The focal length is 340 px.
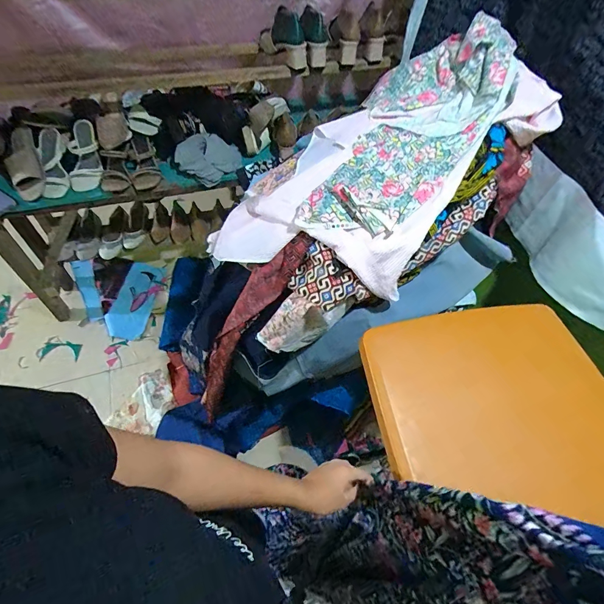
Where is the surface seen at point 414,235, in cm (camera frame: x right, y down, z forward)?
(22.7, -13.5, 69.5)

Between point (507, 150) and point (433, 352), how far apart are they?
489mm

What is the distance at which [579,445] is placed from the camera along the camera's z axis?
641mm

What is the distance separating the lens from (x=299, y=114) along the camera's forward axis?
5.054 feet

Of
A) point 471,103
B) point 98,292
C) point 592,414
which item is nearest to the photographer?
point 592,414

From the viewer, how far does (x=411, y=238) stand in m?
0.69

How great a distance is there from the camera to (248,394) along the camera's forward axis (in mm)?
1107

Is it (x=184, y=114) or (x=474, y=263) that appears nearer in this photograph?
(x=474, y=263)

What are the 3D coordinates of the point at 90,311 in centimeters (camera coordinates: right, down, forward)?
(-95.7, 4.3, 155.3)

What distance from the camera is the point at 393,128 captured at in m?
0.81

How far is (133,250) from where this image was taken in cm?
151.3

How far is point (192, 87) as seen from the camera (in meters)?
1.11

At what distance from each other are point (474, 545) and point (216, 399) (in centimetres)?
89.3

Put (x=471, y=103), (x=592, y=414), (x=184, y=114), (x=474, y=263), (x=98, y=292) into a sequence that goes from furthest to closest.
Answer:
(x=98, y=292), (x=184, y=114), (x=474, y=263), (x=471, y=103), (x=592, y=414)

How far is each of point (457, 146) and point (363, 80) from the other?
3.175 ft

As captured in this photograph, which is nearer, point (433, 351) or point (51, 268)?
point (433, 351)

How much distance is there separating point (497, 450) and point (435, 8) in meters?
1.23

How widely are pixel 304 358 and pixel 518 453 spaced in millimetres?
509

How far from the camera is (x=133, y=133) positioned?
1.14 m

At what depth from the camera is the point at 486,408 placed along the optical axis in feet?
2.37

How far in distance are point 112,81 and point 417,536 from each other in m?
1.28

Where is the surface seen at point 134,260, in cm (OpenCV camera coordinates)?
(-85.5, -21.0, 175.6)

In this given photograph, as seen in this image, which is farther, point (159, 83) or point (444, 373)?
point (159, 83)
